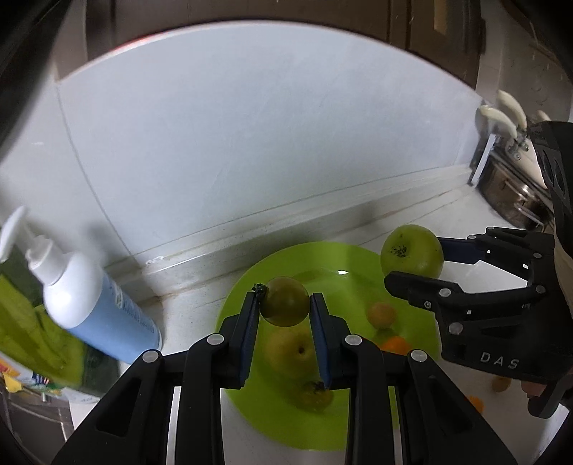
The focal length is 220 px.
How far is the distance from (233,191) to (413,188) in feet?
0.95

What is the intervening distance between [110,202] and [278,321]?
0.17 metres

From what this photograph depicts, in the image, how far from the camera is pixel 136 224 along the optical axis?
170 millimetres

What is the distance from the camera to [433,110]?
22.5 centimetres

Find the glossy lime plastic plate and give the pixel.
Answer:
[247,283]

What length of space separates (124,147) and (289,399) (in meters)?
0.24

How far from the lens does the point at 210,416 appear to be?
41 millimetres

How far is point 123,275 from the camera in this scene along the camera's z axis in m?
0.19

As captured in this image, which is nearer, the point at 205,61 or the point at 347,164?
the point at 205,61

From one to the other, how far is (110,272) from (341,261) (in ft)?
0.86

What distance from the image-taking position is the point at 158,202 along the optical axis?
16.8 centimetres

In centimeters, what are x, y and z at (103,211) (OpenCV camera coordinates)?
(-15.8, -2.8, 14.3)

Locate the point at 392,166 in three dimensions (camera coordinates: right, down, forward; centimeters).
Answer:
(15.6, -10.9, 27.5)

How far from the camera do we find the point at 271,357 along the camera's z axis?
0.15 meters

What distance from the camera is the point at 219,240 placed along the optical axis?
227 mm

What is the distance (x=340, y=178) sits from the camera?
24.8 cm

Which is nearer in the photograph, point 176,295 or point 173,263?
point 173,263

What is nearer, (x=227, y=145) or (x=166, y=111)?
(x=166, y=111)
